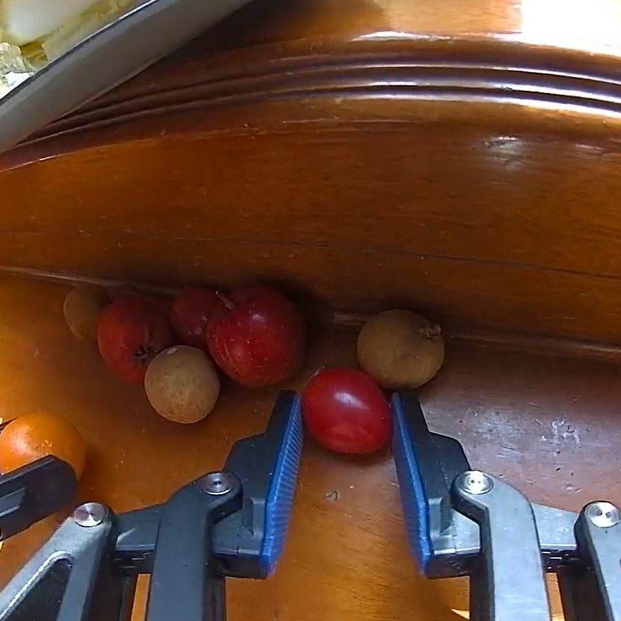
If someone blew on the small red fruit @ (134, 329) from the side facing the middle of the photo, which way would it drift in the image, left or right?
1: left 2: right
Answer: 1
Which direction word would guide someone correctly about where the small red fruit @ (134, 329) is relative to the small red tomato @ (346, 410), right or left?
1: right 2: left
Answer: 2
